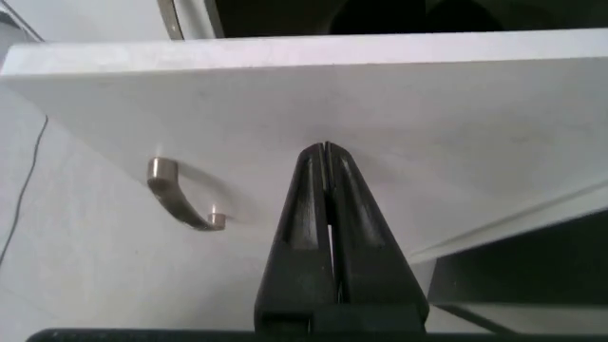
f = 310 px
Tell me the distance from the camera to the surface at 446,277. Report lengths in mm.
Around 737 mm.

Estimate the camera's range to the surface at 30,32. Report lengths in mm.
Around 872 mm.

What's the depth of the surface at 24,31 in this frame in mm?
Around 891 mm.

Tell me the distance from the viewpoint to the surface at 198,240. Report lengths in mm.
Around 939 mm.

Estimate the camera's range to the surface at 251,300. Report lengths in mm.
Around 857 mm.

What is the distance between the camera and the surface at 18,28 in mm?
Around 903 mm.

